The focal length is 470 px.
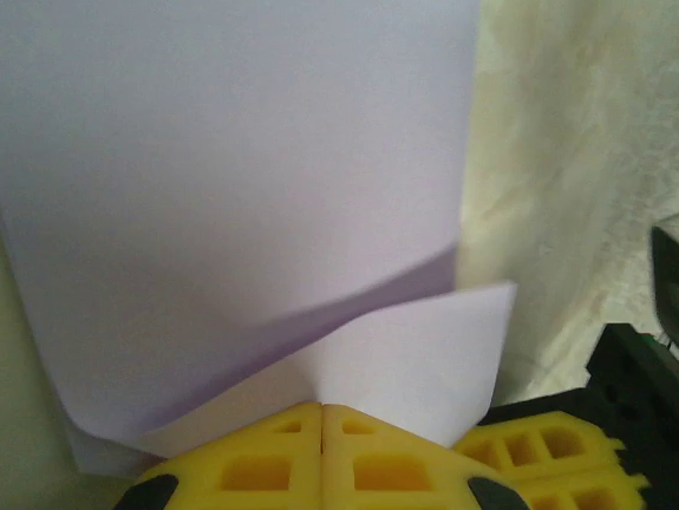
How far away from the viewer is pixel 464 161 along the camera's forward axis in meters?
0.119

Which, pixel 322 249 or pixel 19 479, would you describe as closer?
pixel 19 479

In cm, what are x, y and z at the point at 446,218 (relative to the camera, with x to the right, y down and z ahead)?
(2.7, -0.9, 12.1)

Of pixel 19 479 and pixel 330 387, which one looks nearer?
pixel 19 479

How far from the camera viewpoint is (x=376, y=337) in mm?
104

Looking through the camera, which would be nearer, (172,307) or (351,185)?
(172,307)

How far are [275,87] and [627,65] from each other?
0.609 feet

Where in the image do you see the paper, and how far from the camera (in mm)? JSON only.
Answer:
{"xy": [233, 172], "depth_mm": 70}

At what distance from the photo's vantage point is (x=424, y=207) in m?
0.111

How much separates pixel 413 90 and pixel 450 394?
8.3cm

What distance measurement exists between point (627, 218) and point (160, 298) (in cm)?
27.5

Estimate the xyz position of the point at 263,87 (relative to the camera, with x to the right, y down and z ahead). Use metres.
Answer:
(-0.012, -0.025, 0.070)

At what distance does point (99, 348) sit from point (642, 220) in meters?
0.329

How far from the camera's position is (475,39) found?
0.109 m

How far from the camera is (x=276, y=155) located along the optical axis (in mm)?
76

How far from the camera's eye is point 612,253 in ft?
0.859

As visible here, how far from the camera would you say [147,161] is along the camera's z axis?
2.36 inches

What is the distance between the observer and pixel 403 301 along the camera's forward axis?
0.380ft
